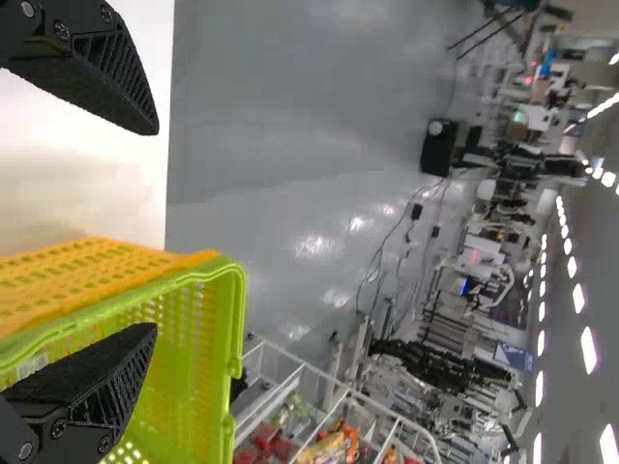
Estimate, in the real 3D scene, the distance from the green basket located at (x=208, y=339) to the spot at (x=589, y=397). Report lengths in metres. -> 6.43 m
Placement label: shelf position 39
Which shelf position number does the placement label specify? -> The label specifies shelf position 39.
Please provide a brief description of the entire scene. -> The scene is a large indoor space with a smooth grey floor, rows of bright ceiling lights and a great deal of equipment in the blurred background, all seen turned on its side. In the foreground, two black ridged gripper fingers frame a bright green and yellow-orange perforated plastic basket beside a white surface. A white wire rack holding colourful packaged items stands nearby, and dark cables lie across the floor.
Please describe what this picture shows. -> The picture shows a sideways view from between two black gripper fingers of a bright green and yellow-orange perforated basket, with a white wire rack of packaged items and a large, equipment-filled indoor space beyond.
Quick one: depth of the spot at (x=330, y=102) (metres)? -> 2.22 m
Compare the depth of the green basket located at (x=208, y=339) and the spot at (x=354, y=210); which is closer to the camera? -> The green basket located at (x=208, y=339)
